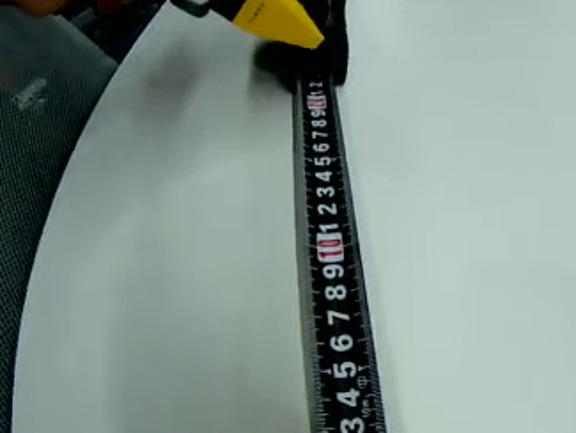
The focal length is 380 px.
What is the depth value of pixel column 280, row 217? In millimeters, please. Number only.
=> 184
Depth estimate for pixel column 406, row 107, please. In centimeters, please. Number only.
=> 21.6
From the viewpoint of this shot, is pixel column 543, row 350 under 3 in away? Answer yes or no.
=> No
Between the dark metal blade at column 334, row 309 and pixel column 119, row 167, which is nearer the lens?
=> dark metal blade at column 334, row 309
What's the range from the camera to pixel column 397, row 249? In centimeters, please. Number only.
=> 16.0
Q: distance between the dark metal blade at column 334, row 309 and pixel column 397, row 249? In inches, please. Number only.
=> 1.9
